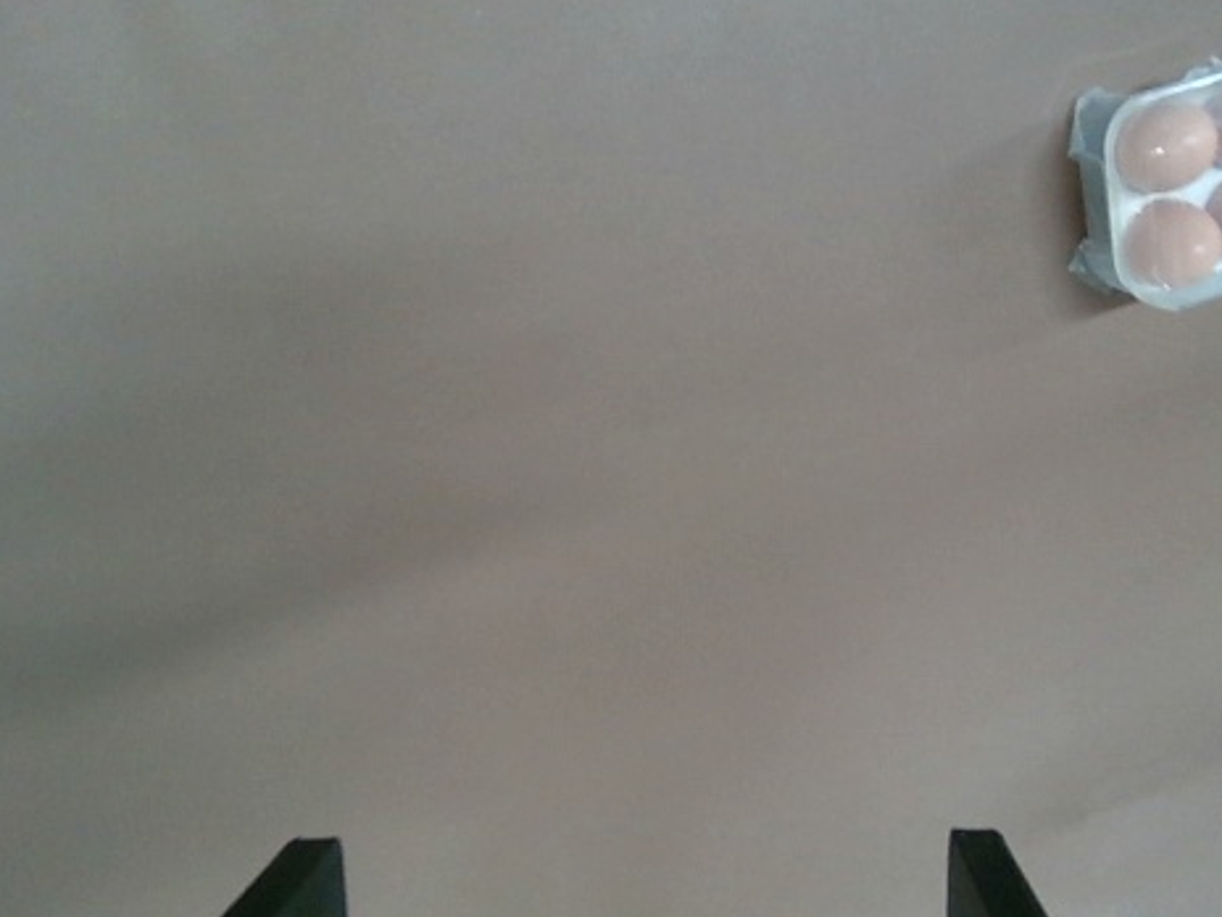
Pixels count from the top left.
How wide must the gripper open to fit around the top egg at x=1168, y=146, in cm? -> 4.2
